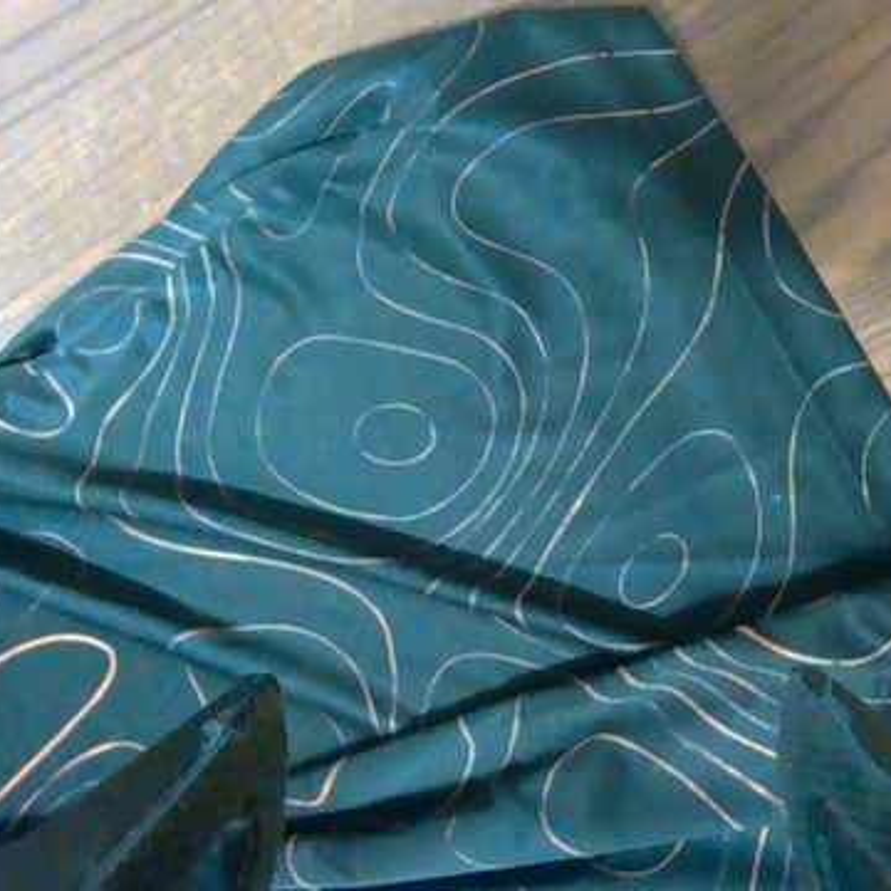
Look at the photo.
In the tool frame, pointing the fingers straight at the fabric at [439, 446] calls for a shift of 3 centimeters to the left and 4 centimeters down.
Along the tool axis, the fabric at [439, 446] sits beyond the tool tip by 16 centimeters.
